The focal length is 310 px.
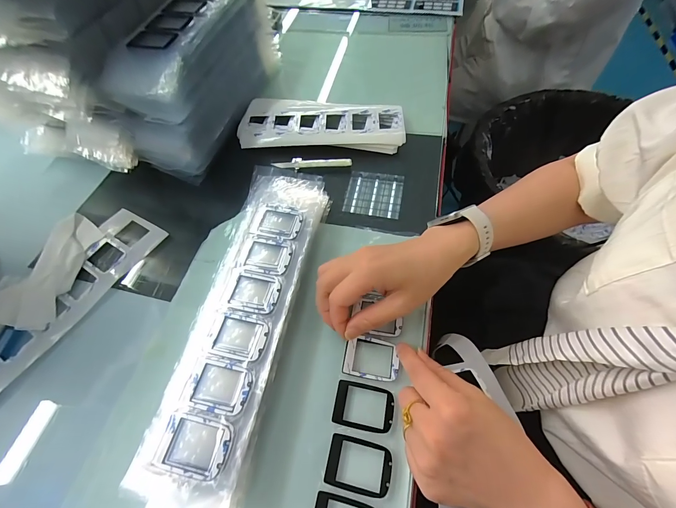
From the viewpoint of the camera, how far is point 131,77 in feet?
1.10

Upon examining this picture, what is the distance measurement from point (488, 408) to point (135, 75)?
1.529ft

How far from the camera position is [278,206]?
13.16 inches

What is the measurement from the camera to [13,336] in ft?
1.03

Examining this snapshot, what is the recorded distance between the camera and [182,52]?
337 millimetres

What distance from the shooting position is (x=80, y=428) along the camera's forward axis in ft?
0.93

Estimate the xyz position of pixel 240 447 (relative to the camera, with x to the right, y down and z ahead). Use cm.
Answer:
(-7.1, 14.2, 22.3)

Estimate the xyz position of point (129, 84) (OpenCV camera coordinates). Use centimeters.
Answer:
(-22.8, -18.6, 33.4)

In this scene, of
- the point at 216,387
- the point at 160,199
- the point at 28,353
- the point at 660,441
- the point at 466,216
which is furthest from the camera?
the point at 160,199

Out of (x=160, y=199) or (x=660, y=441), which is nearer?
(x=660, y=441)

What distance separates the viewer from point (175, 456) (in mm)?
221

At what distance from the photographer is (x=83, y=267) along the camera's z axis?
1.182ft

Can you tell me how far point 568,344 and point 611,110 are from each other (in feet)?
3.09

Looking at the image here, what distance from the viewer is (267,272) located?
0.964ft

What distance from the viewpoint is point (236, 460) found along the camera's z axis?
0.717 ft

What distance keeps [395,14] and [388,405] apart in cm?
74.7

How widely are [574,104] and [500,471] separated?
3.224ft

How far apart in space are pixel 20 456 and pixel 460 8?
3.172 ft

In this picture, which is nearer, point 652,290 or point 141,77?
point 652,290

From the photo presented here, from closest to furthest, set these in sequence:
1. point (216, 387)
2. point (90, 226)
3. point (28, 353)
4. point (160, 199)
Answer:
point (216, 387) → point (28, 353) → point (90, 226) → point (160, 199)

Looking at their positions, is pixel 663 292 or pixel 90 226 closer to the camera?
pixel 663 292

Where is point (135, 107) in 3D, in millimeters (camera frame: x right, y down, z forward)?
(-233, -168, 351)

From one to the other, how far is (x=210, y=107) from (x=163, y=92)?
0.294 feet
